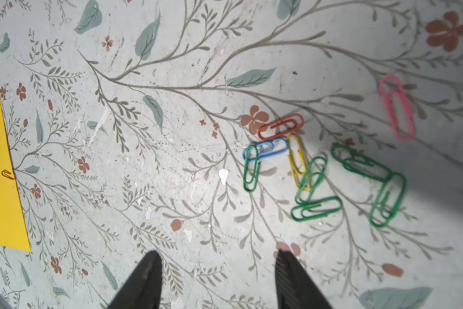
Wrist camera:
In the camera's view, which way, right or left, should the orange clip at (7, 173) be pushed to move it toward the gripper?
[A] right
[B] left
A
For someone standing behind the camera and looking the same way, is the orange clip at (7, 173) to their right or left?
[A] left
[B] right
A
